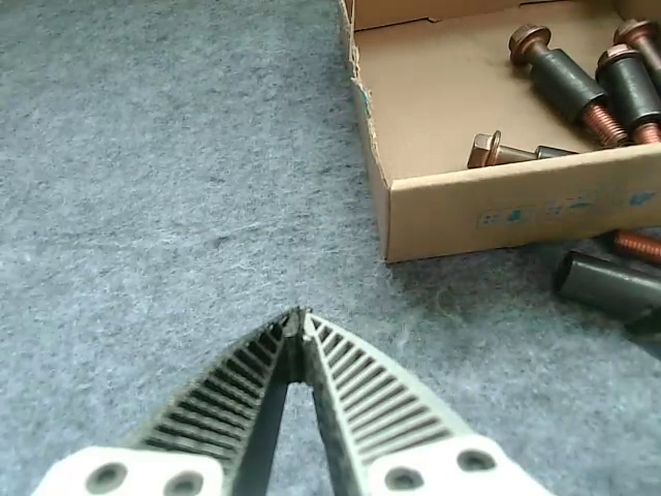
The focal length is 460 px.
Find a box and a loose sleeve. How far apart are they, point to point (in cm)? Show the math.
Box: pixel (496, 207), depth ≈ 15.9 cm
Loose sleeve: pixel (609, 284), depth ≈ 16.3 cm
Gap in the image plane ≈ 4.9 cm
Depth gap = 16.3 - 15.9 = 0.4 cm
Distance = sqrt(gap in the image plane^2 + depth gap^2) = sqrt(4.9^2 + 0.4^2) = 4.9 cm
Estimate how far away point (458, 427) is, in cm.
8.3
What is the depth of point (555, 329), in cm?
17.1
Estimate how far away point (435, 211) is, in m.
0.158
